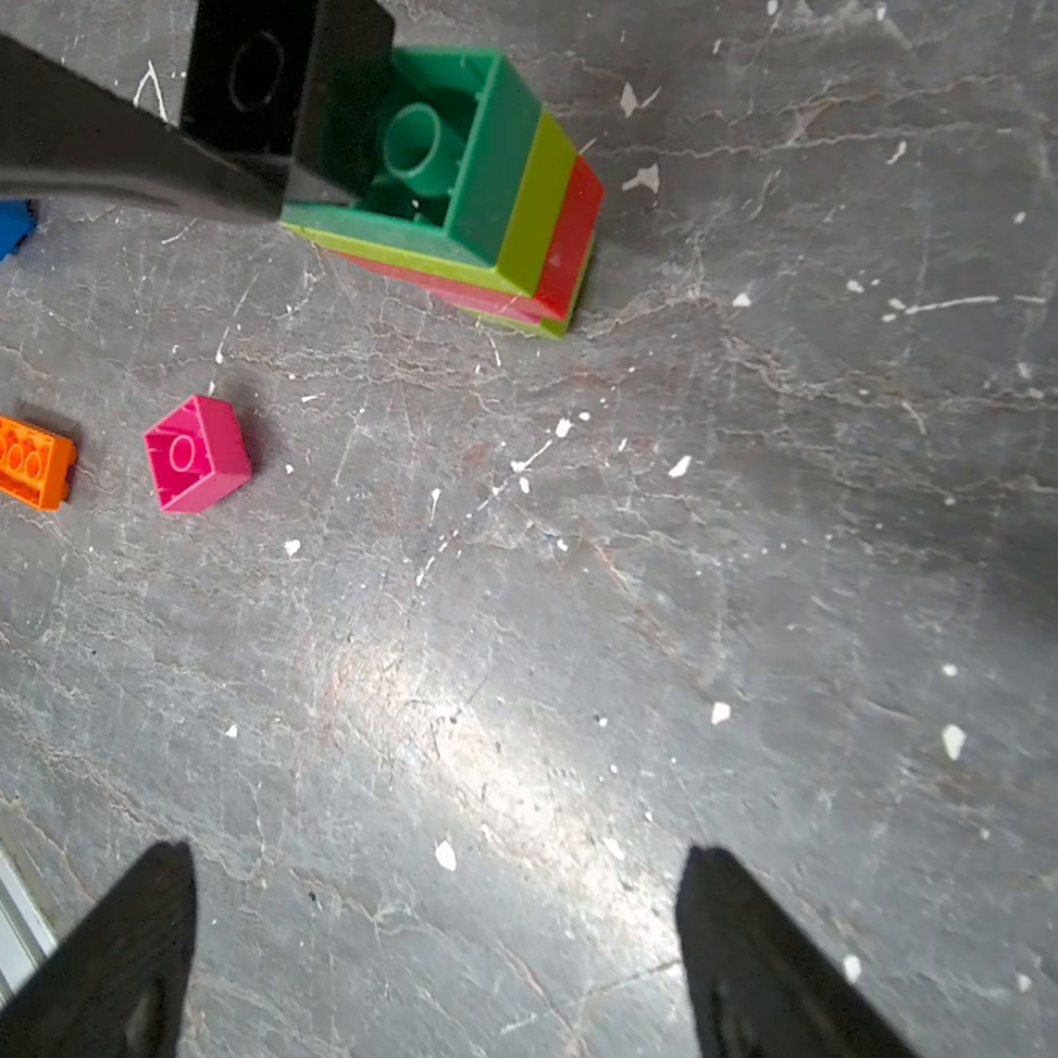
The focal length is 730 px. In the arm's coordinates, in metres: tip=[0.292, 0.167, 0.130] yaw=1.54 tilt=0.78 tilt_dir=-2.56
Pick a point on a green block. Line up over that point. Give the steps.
Green block: at (510, 275)
Going straight down, the gripper lands at: (674, 724)
Offset right in the image ≈ -0.017 m
Offset up in the image ≈ 0.100 m
Image right, in the arm's axes = (cos(yaw), sin(yaw)) = (cos(1.54), sin(1.54)) = (0.031, 1.000)
Image up, in the arm's axes = (-sin(yaw), cos(yaw)) = (-1.000, 0.031)
Move = offset right × image right + offset up × image up = -0.017 × (0.031, 1.000) + 0.100 × (-1.000, 0.031) = (-0.101, -0.014) m
Target = tip + move = (0.292, 0.167) + (-0.101, -0.014) = (0.191, 0.153) m
Distance to move = √((-0.101)² + (-0.014)²) = 0.102 m
Lined up before moving (within 0.02 m)? 0.102 ≥ 0.02, so no
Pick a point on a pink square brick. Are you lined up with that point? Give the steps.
Pink square brick: at (198, 447)
Going straight down, the gripper lands at: (674, 724)
Offset right in the image ≈ -0.169 m
Offset up in the image ≈ 0.082 m
Image right, in the arm's axes = (cos(yaw), sin(yaw)) = (cos(1.54), sin(1.54)) = (0.031, 1.000)
Image up, in the arm's axes = (-sin(yaw), cos(yaw)) = (-1.000, 0.031)
Move = offset right × image right + offset up × image up = -0.169 × (0.031, 1.000) + 0.082 × (-1.000, 0.031) = (-0.087, -0.166) m
Target = tip + move = (0.292, 0.167) + (-0.087, -0.166) = (0.205, 0.001) m
Distance to move = √((-0.087)² + (-0.166)²) = 0.187 m
Lined up (within 0.02 m)? 0.187 ≥ 0.02, so no
